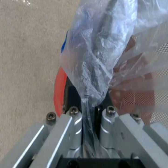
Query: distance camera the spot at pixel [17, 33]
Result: 15.1 in
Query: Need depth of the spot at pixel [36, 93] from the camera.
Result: 15.9 in
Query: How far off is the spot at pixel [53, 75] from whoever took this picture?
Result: 16.9 in
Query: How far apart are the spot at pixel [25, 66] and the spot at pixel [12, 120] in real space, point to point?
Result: 5.8 in
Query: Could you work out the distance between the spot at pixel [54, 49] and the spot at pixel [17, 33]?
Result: 5.2 in
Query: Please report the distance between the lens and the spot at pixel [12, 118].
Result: 14.7 in
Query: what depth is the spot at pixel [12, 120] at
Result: 14.7 in
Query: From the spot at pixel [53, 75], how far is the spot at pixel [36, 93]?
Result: 3.3 in
